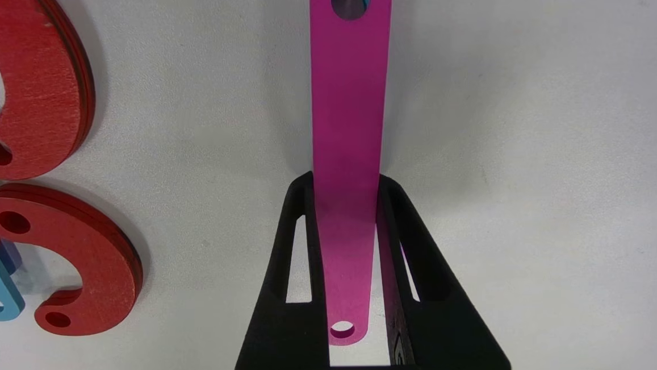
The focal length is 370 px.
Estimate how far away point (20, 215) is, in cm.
12.8
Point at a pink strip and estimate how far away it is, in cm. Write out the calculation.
Location: (347, 142)
Edge pixels: (313, 173), (379, 173)
Apparent span = 379 - 313 = 66 px
Real span ≈ 1.9 cm
Depth = focal length · real span / apparent span = 370 · 1.9 / 66 = 10.7 cm
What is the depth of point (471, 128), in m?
0.12
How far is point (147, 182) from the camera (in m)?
0.13
